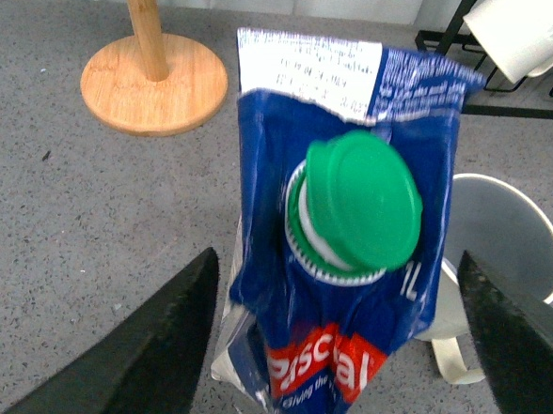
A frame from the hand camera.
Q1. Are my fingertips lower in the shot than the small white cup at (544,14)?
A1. Yes.

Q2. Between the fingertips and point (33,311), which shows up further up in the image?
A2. In the image, the fingertips appear further up.

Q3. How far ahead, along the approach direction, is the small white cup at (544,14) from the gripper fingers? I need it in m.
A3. Looks like 0.26m.

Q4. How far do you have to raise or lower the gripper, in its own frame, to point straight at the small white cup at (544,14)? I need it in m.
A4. Shift 0.04m up.

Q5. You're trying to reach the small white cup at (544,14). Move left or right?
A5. Going by the photo, right.

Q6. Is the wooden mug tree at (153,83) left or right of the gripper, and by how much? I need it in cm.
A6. Probably 14cm to the left.

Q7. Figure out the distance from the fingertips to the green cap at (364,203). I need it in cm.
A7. Close to 3cm.

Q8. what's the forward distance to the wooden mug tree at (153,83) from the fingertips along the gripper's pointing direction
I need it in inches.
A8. Close to 11in.

